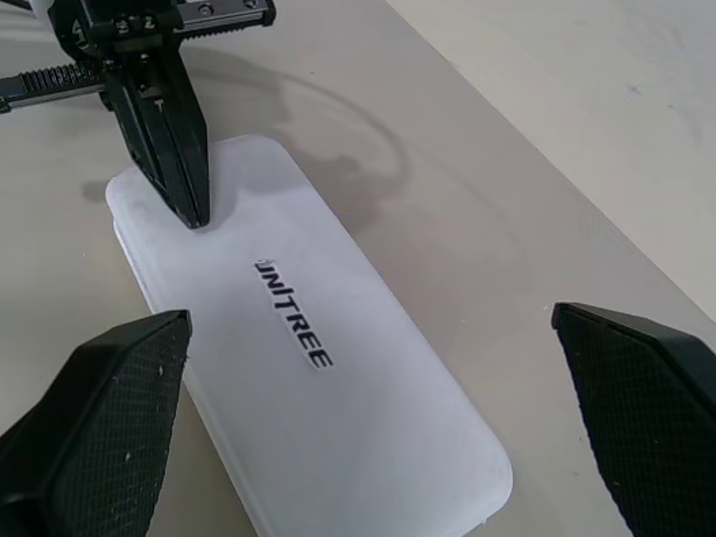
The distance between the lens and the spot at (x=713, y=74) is 0.449 m.
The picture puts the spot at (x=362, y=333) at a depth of 0.206 m.
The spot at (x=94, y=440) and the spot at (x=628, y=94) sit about 0.445 m from each other.
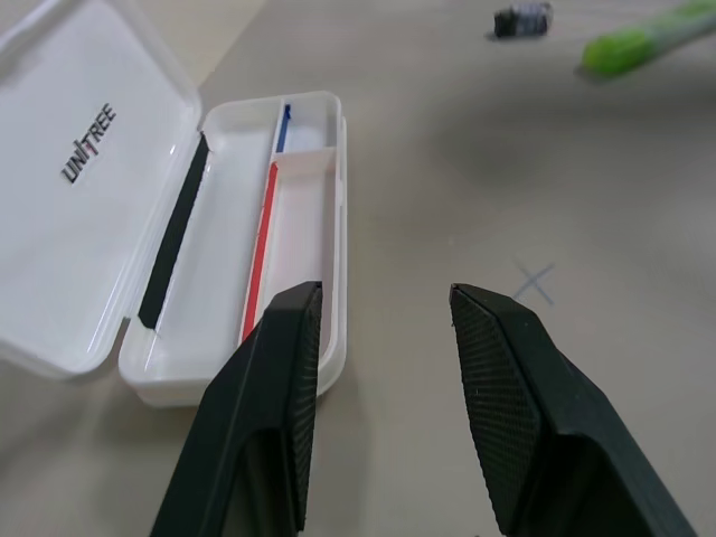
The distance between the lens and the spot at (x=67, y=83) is 0.197 m.
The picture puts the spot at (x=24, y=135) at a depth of 0.171 m.
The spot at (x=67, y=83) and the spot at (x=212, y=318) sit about 0.125 m from each other.
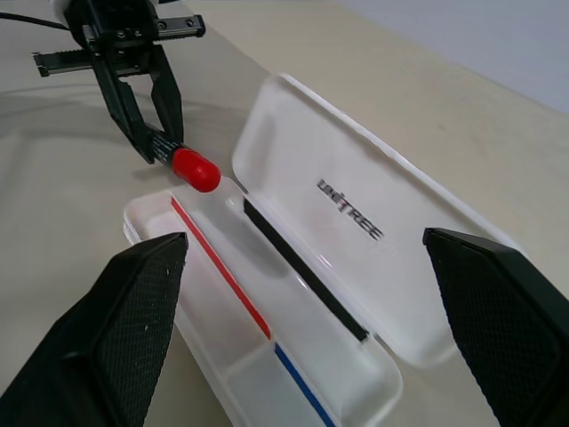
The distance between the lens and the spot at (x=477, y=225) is 0.170 m.
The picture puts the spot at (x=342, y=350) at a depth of 0.210 m.
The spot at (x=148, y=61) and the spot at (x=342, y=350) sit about 0.230 m from each other.
